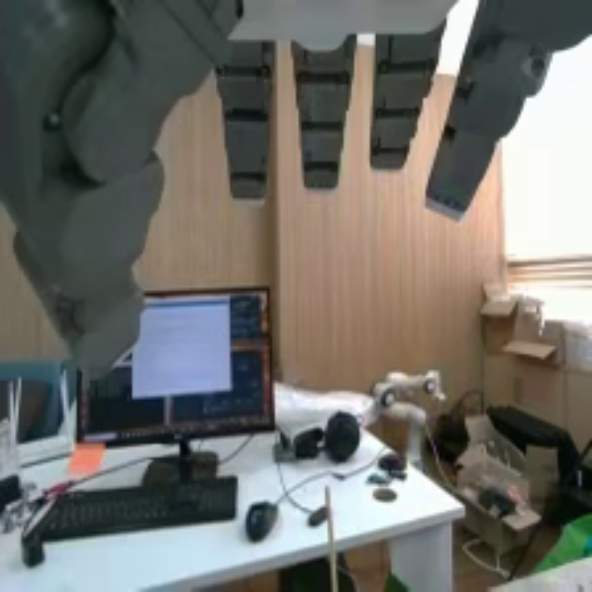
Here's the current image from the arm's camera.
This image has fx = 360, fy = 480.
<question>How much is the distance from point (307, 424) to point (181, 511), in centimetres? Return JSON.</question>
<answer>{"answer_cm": 45.2}</answer>
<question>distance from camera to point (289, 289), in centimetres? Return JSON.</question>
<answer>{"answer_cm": 266.0}</answer>
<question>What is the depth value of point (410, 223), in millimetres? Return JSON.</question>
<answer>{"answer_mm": 3027}</answer>
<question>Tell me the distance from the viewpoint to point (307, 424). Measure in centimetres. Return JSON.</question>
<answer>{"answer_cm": 115.8}</answer>
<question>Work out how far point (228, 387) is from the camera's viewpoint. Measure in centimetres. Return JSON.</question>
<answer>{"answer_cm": 103.9}</answer>
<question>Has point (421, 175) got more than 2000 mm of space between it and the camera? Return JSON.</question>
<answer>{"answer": true}</answer>
